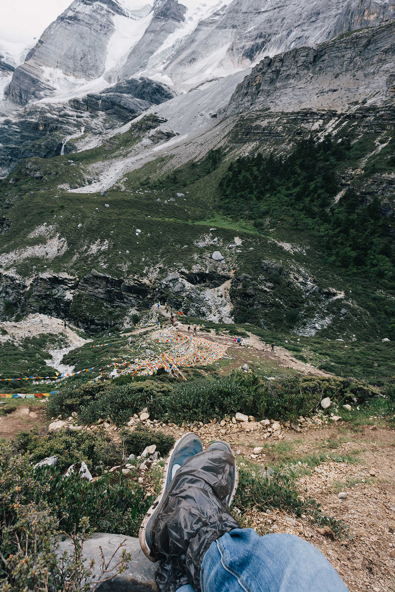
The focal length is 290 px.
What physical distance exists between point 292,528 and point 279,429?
251 centimetres

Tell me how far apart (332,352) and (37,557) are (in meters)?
21.0

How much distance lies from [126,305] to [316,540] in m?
31.2

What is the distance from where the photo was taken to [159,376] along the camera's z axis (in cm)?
1104

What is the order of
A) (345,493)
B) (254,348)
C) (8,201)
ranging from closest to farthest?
(345,493), (254,348), (8,201)

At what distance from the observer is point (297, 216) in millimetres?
45377

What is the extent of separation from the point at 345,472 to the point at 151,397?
14.7ft

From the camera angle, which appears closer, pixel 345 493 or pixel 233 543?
pixel 233 543

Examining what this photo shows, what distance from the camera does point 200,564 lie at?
8.50 feet

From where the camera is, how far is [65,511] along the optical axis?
3.21 metres

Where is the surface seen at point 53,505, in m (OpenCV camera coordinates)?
(-1.33, 1.89, 2.91)

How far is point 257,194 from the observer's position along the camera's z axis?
5133 cm

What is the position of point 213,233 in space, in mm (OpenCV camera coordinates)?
(2304, -9159, 40847)

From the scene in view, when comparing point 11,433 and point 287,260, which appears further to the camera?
point 287,260

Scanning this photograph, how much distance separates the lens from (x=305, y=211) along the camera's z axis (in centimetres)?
4537

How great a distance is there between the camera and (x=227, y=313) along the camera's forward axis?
1239 inches

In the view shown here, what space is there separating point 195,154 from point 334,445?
70.5 m

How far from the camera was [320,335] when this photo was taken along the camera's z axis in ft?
92.2

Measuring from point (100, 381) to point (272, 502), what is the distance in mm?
7585

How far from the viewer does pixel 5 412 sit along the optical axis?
8719mm

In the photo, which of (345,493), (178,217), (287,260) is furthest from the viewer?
(178,217)

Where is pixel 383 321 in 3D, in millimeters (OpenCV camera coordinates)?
(17977, 2203, 29207)

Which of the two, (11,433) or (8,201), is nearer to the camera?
(11,433)
